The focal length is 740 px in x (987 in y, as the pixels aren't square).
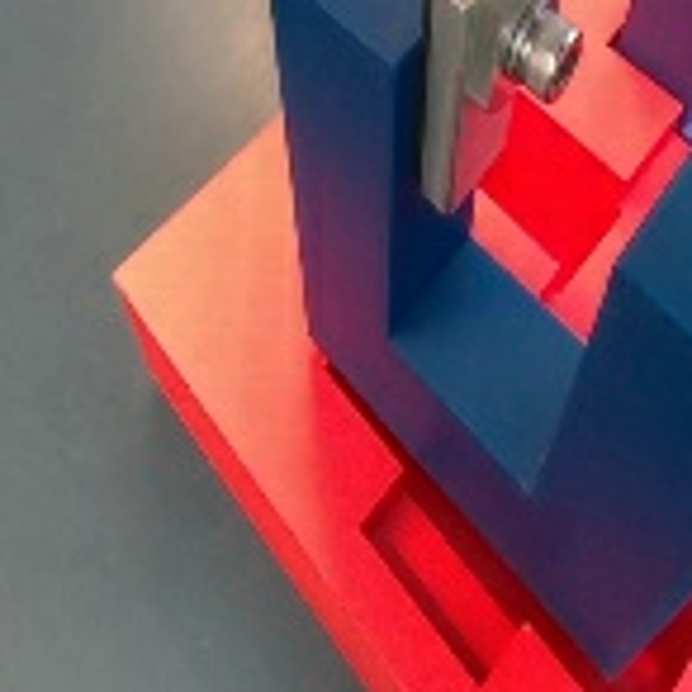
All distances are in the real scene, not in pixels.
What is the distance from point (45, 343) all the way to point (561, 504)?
20.2cm

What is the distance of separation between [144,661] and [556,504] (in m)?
0.142

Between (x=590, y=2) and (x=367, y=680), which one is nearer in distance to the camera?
(x=367, y=680)

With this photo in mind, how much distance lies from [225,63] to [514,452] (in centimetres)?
21.8

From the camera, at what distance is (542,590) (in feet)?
0.602

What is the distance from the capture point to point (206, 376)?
0.692 feet

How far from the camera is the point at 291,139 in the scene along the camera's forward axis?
0.512 ft

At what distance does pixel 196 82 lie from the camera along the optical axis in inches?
12.77

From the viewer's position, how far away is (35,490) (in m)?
0.257

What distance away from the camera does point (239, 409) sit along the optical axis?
0.207 metres

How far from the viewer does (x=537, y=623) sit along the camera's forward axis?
21.7 centimetres

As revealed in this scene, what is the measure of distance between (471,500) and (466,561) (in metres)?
0.030

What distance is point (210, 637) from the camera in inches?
9.38

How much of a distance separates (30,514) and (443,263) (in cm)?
16.0

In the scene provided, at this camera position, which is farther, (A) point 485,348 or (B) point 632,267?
(A) point 485,348

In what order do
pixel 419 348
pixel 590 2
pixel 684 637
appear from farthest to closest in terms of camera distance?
1. pixel 590 2
2. pixel 684 637
3. pixel 419 348

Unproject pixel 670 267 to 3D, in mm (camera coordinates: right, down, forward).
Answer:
(46, -8, 103)

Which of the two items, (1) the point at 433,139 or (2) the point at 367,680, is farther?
(2) the point at 367,680

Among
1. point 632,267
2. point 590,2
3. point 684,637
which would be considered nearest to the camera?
point 632,267

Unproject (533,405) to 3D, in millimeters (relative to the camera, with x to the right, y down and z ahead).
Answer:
(43, 10, 172)

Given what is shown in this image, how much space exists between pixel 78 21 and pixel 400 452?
23.3 centimetres

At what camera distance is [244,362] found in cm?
21.2

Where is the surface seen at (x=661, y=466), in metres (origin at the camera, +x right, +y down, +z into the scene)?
(0.051, 0.014, 0.120)
